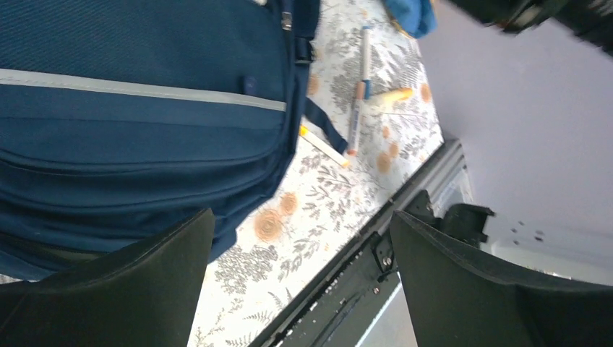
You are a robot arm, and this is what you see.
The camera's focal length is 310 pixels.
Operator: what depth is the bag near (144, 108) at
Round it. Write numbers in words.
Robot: nine inches
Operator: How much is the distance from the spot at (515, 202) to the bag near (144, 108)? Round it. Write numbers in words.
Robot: thirty-three inches
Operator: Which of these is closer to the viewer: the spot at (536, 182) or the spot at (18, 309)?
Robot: the spot at (18, 309)
